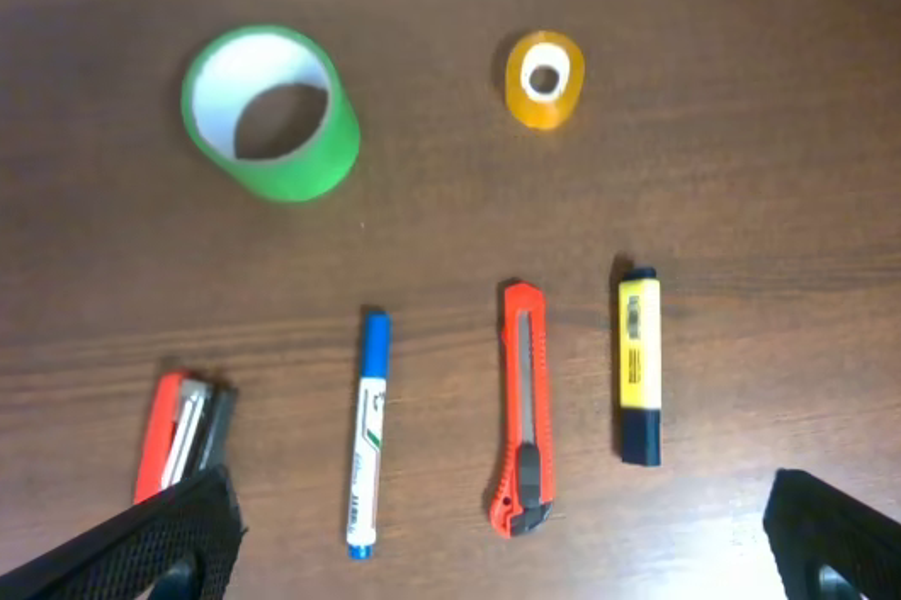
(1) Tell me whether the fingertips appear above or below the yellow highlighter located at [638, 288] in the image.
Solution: below
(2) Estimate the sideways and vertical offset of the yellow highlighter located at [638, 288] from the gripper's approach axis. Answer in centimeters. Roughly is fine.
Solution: 8 centimeters to the right / 6 centimeters down
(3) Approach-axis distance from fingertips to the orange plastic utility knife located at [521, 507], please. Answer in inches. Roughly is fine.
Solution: 7 inches
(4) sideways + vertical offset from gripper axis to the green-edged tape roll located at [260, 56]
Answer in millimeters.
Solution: 152 millimeters to the left / 63 millimeters up
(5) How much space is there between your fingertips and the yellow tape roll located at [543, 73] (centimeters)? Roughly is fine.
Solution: 33 centimeters
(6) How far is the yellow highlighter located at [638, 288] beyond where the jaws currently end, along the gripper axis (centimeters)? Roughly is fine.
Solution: 23 centimeters
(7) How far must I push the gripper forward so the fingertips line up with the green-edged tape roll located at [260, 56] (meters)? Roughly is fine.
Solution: 0.29 meters
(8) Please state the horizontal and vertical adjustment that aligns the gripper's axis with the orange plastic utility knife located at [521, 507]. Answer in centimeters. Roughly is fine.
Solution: 1 centimeter to the right / 17 centimeters down
